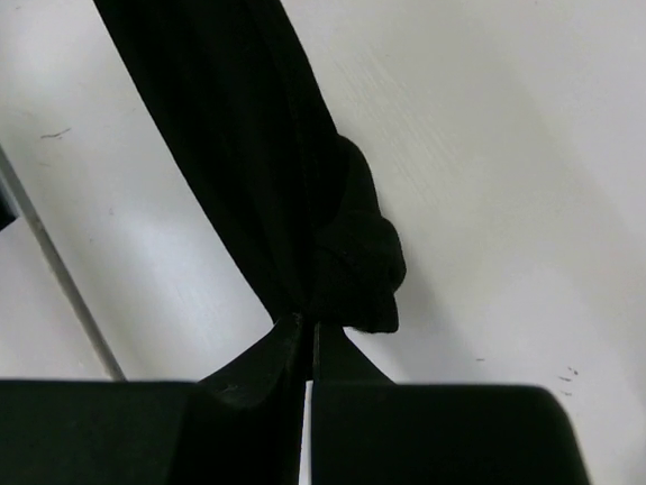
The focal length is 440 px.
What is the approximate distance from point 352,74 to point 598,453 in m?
0.45

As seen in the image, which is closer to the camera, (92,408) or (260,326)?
(92,408)

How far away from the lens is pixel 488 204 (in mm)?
445

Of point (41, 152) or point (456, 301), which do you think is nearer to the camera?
point (456, 301)

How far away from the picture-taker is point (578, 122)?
436mm

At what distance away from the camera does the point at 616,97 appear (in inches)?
16.99

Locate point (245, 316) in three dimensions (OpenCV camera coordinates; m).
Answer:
(-0.084, 0.080, 0.480)

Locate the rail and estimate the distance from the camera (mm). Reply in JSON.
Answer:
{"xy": [24, 206], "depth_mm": 534}

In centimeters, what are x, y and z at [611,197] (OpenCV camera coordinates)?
(28.5, -4.5, 42.6)

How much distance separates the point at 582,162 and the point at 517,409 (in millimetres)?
479

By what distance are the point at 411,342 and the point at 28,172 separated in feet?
1.62

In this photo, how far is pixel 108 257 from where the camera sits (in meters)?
0.51

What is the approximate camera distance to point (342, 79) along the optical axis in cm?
47.9

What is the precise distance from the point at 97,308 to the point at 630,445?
0.58m

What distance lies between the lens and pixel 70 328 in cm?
50.9

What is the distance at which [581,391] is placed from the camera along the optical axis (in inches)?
16.44

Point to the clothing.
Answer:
(231, 138)

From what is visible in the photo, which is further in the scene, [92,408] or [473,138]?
[473,138]

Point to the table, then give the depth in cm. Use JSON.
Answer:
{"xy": [512, 138], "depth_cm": 44.5}

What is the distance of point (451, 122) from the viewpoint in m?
0.46
